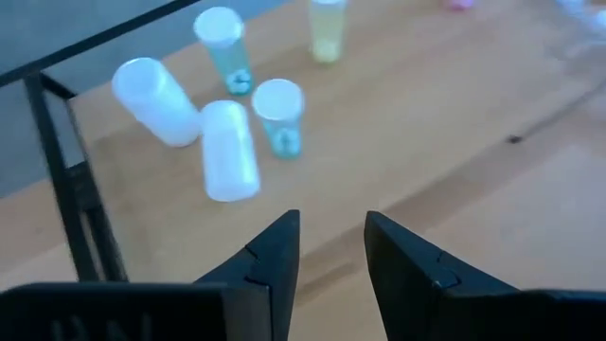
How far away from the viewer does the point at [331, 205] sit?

208 mm

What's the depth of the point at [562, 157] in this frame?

364 mm

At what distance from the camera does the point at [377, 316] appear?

319 mm

